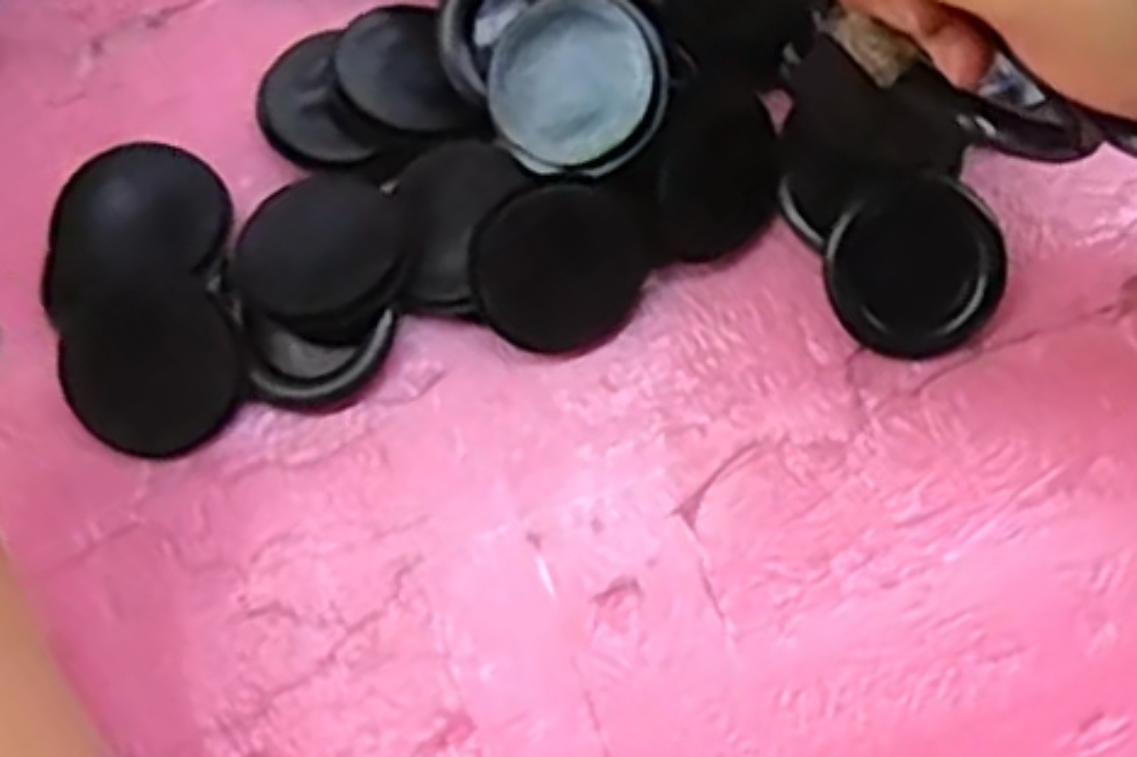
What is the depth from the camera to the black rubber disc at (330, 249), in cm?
34.1
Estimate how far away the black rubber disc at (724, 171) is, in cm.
33.7
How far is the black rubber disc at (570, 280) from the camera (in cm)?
32.9
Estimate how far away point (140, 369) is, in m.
0.33
